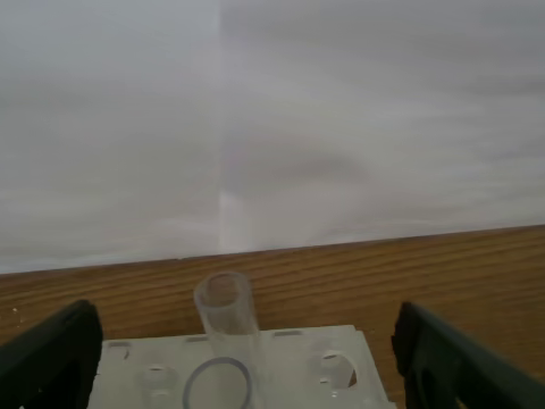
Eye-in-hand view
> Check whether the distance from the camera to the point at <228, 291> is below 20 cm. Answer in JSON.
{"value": false}
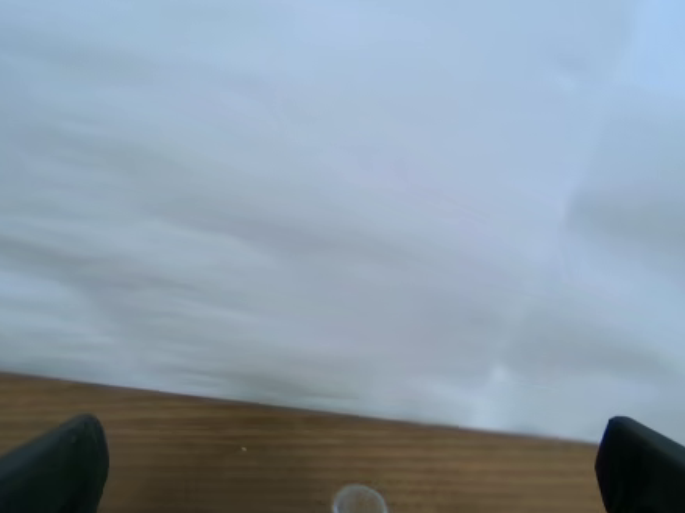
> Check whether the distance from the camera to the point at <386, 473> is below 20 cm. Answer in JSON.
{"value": false}
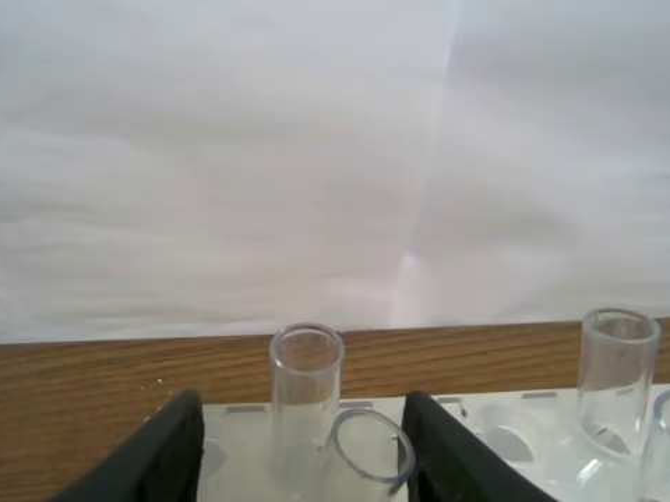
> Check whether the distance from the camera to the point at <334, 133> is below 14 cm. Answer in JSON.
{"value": false}
